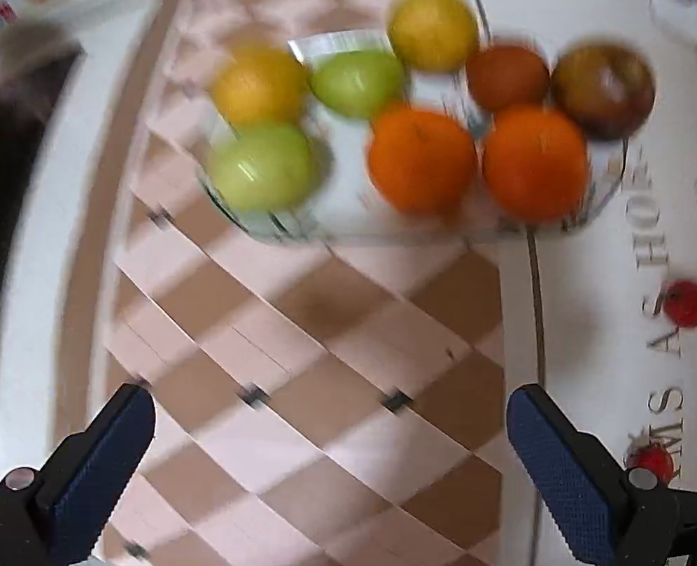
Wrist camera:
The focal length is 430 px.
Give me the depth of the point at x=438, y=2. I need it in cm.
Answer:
It's 21.5 centimetres away.
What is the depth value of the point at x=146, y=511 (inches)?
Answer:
The depth is 9.3 inches.
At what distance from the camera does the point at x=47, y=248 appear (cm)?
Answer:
30.3 centimetres, roughly.
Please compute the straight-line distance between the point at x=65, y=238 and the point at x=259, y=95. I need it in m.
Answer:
approx 0.211 metres
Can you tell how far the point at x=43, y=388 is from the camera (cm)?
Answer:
It's about 27.0 centimetres away.
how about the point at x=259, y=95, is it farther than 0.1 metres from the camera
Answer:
yes
